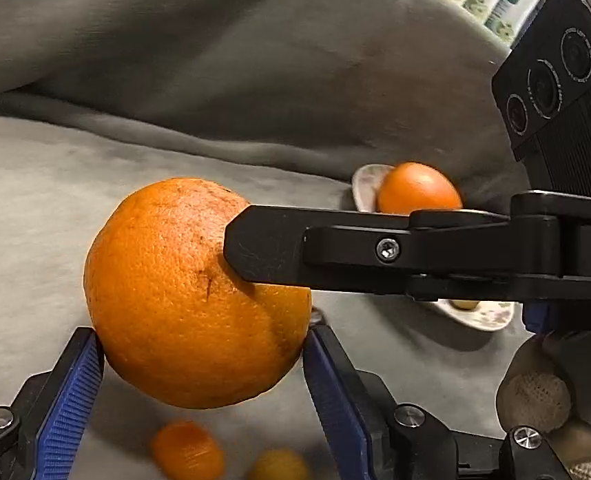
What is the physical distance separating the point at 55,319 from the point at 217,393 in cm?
9.5

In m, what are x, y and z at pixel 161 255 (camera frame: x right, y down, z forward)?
(-0.033, 0.004, 0.101)

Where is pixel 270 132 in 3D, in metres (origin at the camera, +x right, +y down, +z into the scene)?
(-0.018, -0.084, 0.325)

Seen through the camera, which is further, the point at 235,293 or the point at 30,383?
the point at 235,293

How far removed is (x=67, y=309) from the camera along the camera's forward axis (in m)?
0.161

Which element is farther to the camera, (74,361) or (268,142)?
(268,142)

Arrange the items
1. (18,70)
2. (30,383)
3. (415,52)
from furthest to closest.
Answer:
(415,52) → (18,70) → (30,383)

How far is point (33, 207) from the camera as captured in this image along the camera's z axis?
185 millimetres

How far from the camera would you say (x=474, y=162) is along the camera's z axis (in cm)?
44.8

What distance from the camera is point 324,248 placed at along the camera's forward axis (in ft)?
0.303

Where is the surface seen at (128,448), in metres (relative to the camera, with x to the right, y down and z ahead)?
(-0.060, 0.081, 0.138)

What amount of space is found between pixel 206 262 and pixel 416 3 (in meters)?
0.275

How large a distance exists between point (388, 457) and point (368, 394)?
0.061 ft

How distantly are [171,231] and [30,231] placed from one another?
0.118 metres

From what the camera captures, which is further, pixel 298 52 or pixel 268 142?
pixel 268 142

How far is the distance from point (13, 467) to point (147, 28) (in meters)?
0.238

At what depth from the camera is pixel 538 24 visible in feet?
0.412

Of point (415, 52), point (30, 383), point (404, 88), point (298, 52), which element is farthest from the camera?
point (404, 88)

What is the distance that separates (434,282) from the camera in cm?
9.2

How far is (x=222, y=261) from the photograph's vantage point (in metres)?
0.104

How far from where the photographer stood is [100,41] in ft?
0.686

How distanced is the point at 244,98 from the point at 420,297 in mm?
235

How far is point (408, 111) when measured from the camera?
0.360 m
